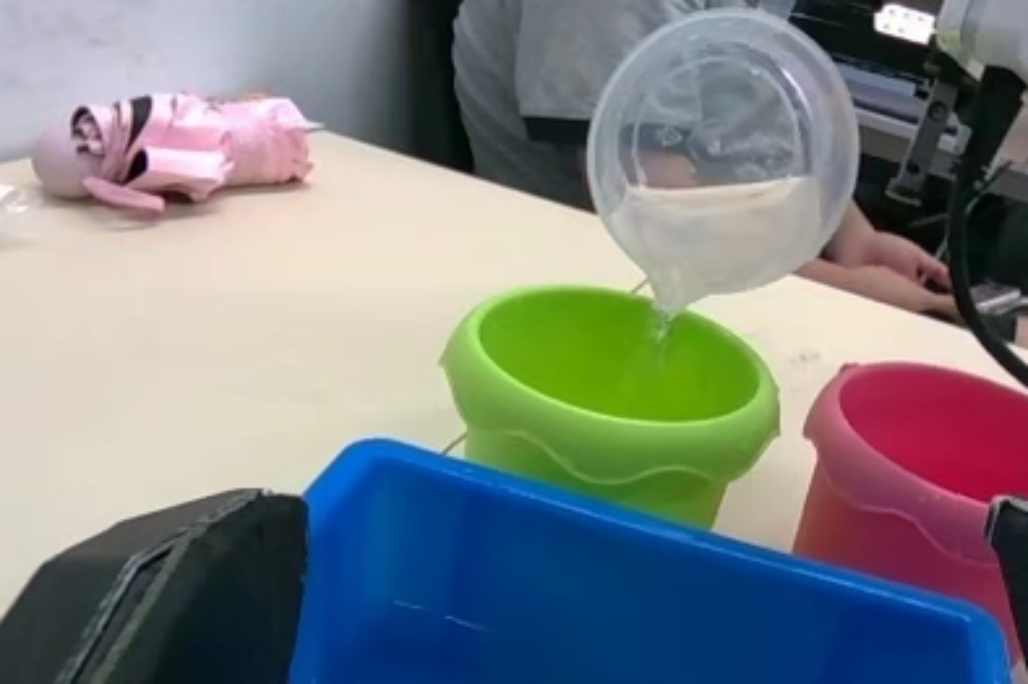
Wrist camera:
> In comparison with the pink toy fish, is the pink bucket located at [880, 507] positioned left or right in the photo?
Right
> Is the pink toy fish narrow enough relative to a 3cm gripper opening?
No
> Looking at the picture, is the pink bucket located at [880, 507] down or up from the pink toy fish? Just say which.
Down
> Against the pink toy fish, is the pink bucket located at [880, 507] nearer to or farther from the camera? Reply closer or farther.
Closer
